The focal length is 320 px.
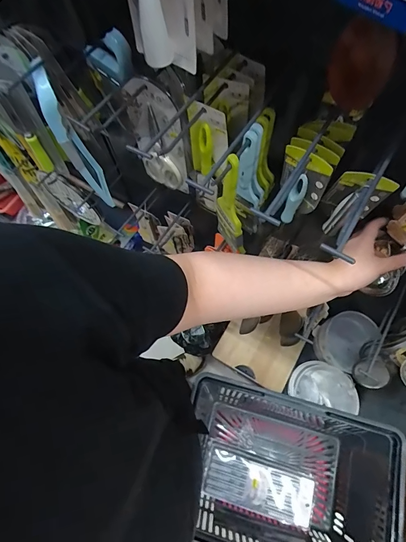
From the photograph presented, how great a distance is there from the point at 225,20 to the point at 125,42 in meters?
0.209

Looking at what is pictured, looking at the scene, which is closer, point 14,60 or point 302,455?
point 14,60

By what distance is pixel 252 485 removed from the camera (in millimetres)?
817

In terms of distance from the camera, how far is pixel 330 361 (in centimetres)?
119.5

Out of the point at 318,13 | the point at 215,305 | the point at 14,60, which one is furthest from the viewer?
the point at 318,13

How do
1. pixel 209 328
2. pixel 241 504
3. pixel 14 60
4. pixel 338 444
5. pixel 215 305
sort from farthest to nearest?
1. pixel 209 328
2. pixel 338 444
3. pixel 241 504
4. pixel 14 60
5. pixel 215 305

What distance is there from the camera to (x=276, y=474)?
2.788 feet

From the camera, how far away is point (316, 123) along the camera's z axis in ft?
1.556

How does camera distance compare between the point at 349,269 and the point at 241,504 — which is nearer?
the point at 349,269

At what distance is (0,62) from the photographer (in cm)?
56.0

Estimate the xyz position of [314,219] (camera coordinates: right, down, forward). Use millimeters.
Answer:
(246, -114, 716)

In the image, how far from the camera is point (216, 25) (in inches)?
15.81

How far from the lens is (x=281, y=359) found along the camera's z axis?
1307 mm

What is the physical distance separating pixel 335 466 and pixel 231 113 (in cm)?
93.2

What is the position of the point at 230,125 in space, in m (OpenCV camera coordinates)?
(0.050, -0.265, 0.592)

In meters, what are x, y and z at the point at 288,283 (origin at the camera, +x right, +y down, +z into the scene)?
(0.119, 0.018, 0.452)

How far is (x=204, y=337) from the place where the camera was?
51.50 inches

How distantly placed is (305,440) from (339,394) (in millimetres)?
303

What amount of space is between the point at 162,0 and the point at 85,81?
40.7 cm

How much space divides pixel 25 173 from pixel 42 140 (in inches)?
15.57

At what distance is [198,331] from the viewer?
130.2cm

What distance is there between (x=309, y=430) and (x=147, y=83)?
37.15 inches

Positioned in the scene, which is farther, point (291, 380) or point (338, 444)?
point (291, 380)
